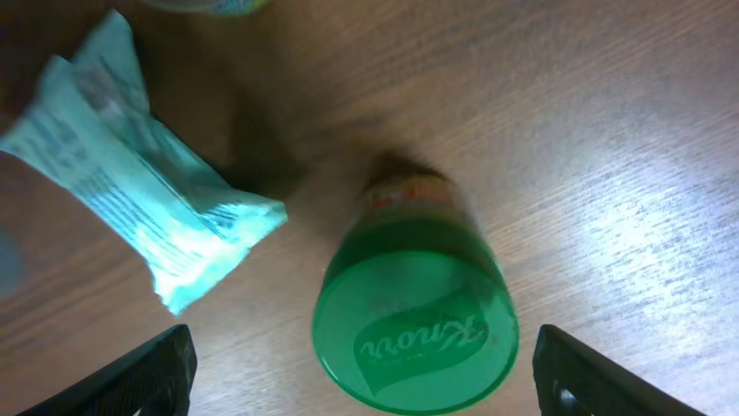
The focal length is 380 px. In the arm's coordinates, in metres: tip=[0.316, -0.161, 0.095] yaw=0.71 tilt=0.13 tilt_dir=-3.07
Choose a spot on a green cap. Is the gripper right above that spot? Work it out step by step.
Green cap: pixel (417, 325)
Where the gripper would land: (373, 296)
Error right in the image ≈ 0.014 m
Error up in the image ≈ -0.010 m
Image right, in the arm's axes = (cos(yaw), sin(yaw)) = (cos(0.71), sin(0.71)) = (0.758, 0.652)
Image up, in the arm's axes = (-sin(yaw), cos(yaw)) = (-0.652, 0.758)
Move = error right × image right + error up × image up = 0.014 × (0.758, 0.652) + (-0.010) × (-0.652, 0.758) = (0.017, 0.002) m
Goal = tip + move = (0.316, -0.161) + (0.017, 0.002) = (0.333, -0.159) m
Length of the move = √(0.017² + 0.002²) = 0.017 m
Lined up (within 0.02 m)? 0.017 < 0.02, so yes
